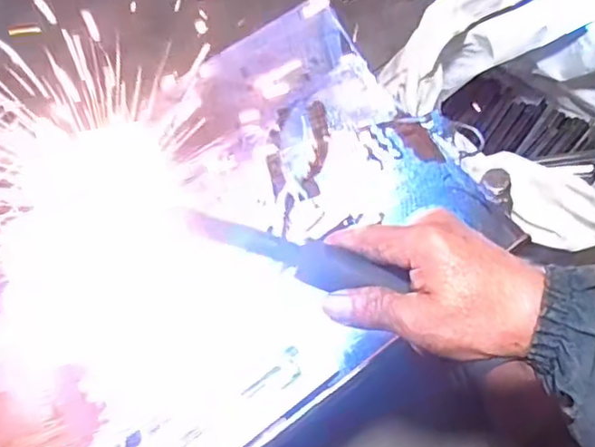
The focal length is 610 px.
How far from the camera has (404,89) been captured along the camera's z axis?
0.701 meters

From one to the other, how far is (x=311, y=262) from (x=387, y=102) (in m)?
0.270

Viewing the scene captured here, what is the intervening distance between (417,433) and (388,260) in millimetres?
540

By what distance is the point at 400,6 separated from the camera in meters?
1.113

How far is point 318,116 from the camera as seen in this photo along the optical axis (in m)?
0.596

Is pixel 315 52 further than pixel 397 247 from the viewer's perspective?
Yes

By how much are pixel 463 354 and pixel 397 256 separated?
6.6 cm

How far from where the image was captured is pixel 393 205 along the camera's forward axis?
0.541 m

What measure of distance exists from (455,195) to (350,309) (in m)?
0.221

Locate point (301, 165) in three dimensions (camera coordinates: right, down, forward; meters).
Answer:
(0.009, -0.052, 0.582)

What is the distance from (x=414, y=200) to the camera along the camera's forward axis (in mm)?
537

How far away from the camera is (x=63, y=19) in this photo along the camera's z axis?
1.293 metres

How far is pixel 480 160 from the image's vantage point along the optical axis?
2.117 ft

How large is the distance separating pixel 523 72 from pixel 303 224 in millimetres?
474

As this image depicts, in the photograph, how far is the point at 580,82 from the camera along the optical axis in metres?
0.812

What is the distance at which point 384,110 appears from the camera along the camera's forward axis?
1.909 feet

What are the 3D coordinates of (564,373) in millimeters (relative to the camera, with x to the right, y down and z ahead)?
(144, 80, 301)

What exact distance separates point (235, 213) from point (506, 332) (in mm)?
298

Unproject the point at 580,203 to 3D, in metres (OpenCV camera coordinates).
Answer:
(0.302, -0.022, 0.608)
